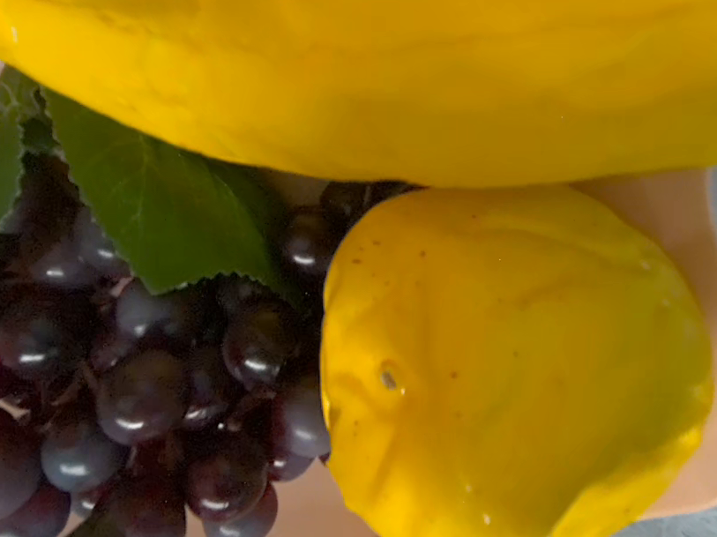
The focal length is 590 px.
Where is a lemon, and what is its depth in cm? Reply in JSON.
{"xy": [518, 377], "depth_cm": 9.4}
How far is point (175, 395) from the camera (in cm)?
12.5
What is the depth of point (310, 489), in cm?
17.5
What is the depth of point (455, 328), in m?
0.096
